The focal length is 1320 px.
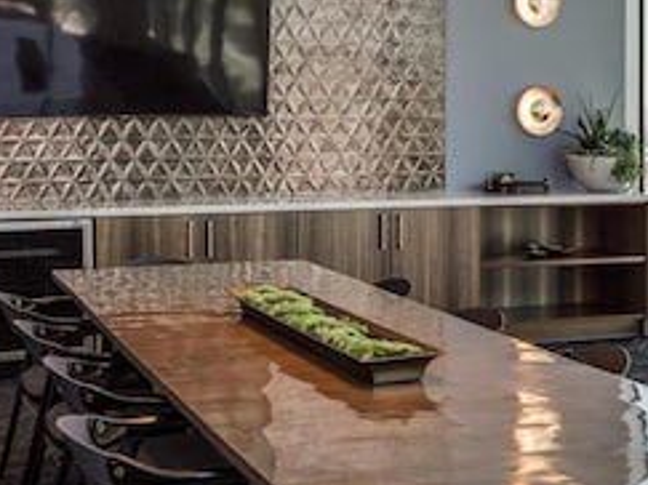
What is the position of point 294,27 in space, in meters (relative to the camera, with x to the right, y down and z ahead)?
(-0.18, -1.31, 8.01)

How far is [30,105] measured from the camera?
7.47 m

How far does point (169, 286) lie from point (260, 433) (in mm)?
2374

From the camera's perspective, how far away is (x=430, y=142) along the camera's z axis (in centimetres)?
833

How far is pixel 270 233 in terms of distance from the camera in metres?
7.32

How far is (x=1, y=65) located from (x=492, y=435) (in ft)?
17.3

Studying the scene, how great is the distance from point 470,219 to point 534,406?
4.78 meters

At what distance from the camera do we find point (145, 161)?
7.74 metres

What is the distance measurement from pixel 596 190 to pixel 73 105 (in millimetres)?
3251

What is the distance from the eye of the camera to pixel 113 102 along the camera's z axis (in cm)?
762

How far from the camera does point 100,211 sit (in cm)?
704

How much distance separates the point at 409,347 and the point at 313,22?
4.87m

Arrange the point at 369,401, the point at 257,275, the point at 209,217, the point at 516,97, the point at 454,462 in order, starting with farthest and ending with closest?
1. the point at 516,97
2. the point at 209,217
3. the point at 257,275
4. the point at 369,401
5. the point at 454,462

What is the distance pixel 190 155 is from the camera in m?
7.82

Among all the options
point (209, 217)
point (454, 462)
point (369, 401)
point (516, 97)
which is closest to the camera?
point (454, 462)

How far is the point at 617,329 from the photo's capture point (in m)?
8.16

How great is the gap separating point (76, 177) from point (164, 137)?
56 centimetres

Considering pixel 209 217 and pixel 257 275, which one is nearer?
pixel 257 275

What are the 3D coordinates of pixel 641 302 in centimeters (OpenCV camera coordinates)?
(198, 37, 819)

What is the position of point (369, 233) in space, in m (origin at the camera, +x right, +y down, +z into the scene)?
(0.26, -0.06, 7.55)

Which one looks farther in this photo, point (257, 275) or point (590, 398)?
point (257, 275)

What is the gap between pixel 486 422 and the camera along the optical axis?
2.90m

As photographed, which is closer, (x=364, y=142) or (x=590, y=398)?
(x=590, y=398)
